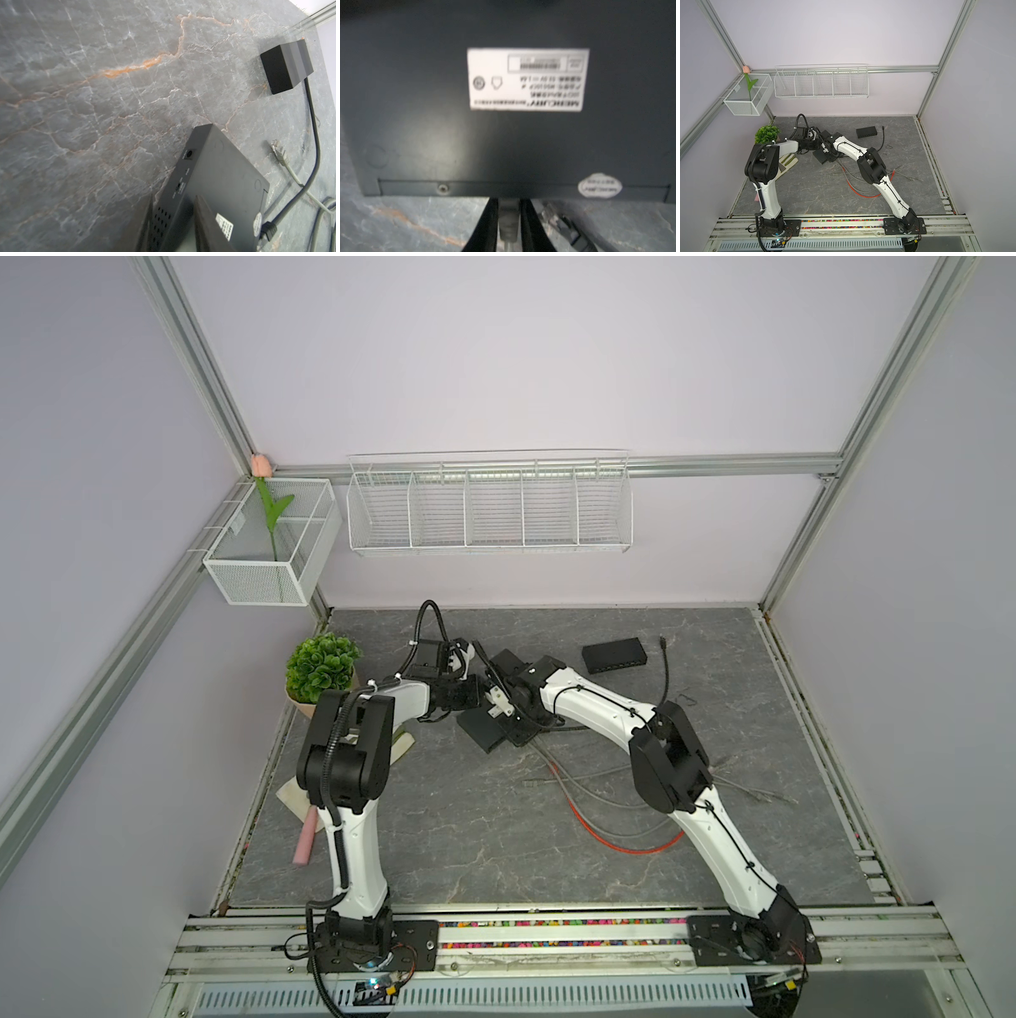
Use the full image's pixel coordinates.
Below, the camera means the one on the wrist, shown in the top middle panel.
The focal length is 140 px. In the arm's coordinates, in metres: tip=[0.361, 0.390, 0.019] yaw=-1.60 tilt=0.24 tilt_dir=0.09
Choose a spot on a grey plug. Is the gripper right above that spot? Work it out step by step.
Grey plug: at (509, 222)
Spot straight below the gripper: (506, 202)
Error right in the image ~ 0.001 m
Error up in the image ~ -0.004 m
Image right, in the arm's axes = (cos(yaw), sin(yaw)) = (cos(-1.60), sin(-1.60)) = (-0.029, -1.000)
Image up, in the arm's axes = (-sin(yaw), cos(yaw)) = (1.000, -0.029)
Move = error right * image right + error up * image up = 0.001 * (-0.029, -1.000) + (-0.004) * (1.000, -0.029) = (-0.004, -0.001) m
Target = tip + move = (0.361, 0.390) + (-0.004, -0.001) = (0.357, 0.389) m
Length of the move = sqrt((-0.004)**2 + (-0.001)**2) = 0.004 m
Lined up (within 0.02 m)? 0.004 < 0.02, so yes
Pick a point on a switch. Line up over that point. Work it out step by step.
Switch: at (436, 109)
Spot straight below the gripper: (506, 202)
Error right in the image ~ -0.029 m
Error up in the image ~ 0.062 m
Image right, in the arm's axes = (cos(yaw), sin(yaw)) = (cos(-1.60), sin(-1.60)) = (-0.029, -1.000)
Image up, in the arm's axes = (-sin(yaw), cos(yaw)) = (1.000, -0.029)
Move = error right * image right + error up * image up = -0.029 * (-0.029, -1.000) + 0.062 * (1.000, -0.029) = (0.063, 0.027) m
Target = tip + move = (0.361, 0.390) + (0.063, 0.027) = (0.424, 0.417) m
Length of the move = sqrt(0.063**2 + 0.027**2) = 0.069 m
Lined up before the move (within 0.02 m)? 0.069 >= 0.02, so no
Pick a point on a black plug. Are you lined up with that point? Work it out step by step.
Black plug: at (566, 227)
Spot straight below the gripper: (506, 202)
Error right in the image ~ 0.041 m
Error up in the image ~ -0.017 m
Image right, in the arm's axes = (cos(yaw), sin(yaw)) = (cos(-1.60), sin(-1.60)) = (-0.029, -1.000)
Image up, in the arm's axes = (-sin(yaw), cos(yaw)) = (1.000, -0.029)
Move = error right * image right + error up * image up = 0.041 * (-0.029, -1.000) + (-0.017) * (1.000, -0.029) = (-0.018, -0.041) m
Target = tip + move = (0.361, 0.390) + (-0.018, -0.041) = (0.343, 0.349) m
Length of the move = sqrt((-0.018)**2 + (-0.041)**2) = 0.045 m
Lined up (within 0.02 m)? 0.045 >= 0.02, so no
